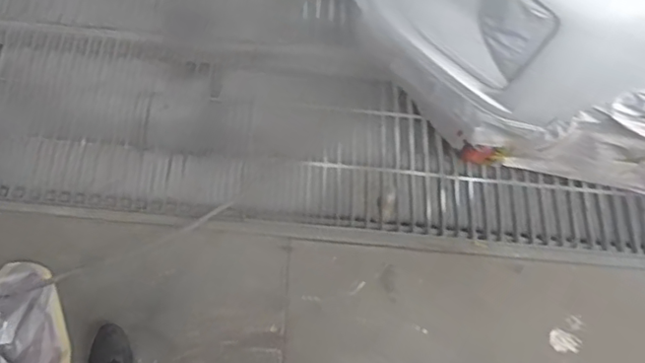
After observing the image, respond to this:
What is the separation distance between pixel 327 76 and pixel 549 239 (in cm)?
79.4

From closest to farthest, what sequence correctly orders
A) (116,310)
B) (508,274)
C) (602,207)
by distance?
(116,310) < (508,274) < (602,207)

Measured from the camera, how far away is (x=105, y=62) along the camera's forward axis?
1651 mm

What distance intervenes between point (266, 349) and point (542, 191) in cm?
92.8

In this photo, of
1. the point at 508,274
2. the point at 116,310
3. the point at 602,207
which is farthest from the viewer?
the point at 602,207

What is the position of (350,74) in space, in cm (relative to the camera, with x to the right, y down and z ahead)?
(7.7, -32.1, 166.3)

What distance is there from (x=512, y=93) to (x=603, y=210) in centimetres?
67.2

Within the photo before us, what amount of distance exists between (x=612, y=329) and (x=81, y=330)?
143.3 cm

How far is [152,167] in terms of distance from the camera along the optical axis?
5.222ft

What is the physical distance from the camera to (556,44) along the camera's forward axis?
1.176 m

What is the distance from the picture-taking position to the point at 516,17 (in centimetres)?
108.3

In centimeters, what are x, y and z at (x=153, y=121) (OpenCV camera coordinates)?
(-51.7, -18.1, 162.5)

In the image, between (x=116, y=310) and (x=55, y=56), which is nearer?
(x=116, y=310)

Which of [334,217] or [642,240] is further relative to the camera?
[642,240]

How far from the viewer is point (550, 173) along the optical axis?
167.5 centimetres

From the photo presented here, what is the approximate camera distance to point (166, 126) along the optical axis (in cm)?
162.6

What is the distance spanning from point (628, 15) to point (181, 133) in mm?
1132

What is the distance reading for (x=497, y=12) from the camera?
112.3 cm

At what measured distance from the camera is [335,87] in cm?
166.8

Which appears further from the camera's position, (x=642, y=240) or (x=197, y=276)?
(x=642, y=240)

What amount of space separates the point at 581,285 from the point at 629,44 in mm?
837

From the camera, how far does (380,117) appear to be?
1709mm

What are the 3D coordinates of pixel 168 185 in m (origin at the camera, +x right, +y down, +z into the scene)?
(-0.454, 0.013, 1.591)
